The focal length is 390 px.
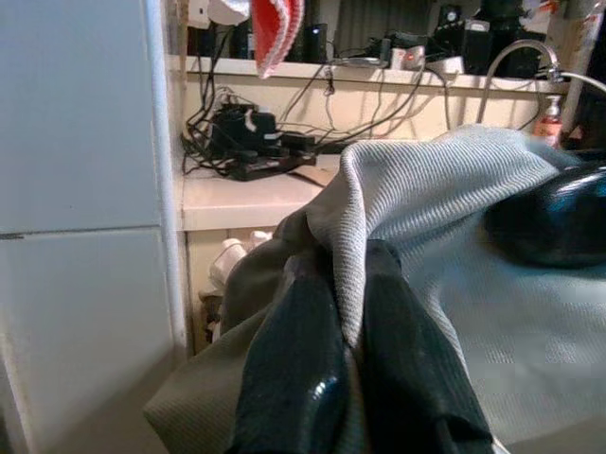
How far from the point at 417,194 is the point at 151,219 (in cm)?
23.7

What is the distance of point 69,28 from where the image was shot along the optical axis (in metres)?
0.230

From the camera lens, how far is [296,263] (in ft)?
0.263

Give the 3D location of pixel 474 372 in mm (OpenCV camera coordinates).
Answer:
(44, 38, 99)

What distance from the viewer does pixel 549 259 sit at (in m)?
0.101

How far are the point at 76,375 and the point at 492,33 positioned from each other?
1085 mm

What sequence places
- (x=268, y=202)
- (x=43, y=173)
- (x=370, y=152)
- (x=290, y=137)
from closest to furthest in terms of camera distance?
(x=370, y=152) → (x=43, y=173) → (x=268, y=202) → (x=290, y=137)

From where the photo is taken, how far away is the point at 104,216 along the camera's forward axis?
272 mm

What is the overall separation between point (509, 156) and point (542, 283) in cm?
3.6

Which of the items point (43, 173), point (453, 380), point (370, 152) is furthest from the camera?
point (43, 173)

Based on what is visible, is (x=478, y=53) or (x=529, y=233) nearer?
(x=529, y=233)

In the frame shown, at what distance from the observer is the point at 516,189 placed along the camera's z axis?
0.103 meters

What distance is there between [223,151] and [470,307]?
656 millimetres

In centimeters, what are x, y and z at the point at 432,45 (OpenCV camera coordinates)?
(31.0, -44.4, 94.3)

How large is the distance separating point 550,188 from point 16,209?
296 millimetres

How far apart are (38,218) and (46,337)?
9.4 cm

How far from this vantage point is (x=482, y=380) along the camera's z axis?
0.098 meters

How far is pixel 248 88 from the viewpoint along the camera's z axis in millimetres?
829

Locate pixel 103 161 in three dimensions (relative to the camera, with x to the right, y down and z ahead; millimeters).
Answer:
(-137, -44, 260)

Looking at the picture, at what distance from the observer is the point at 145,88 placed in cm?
25.5

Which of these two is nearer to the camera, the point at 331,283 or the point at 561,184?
the point at 331,283

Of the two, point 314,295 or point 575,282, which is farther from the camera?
point 575,282

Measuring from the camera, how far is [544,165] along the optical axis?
10.2cm
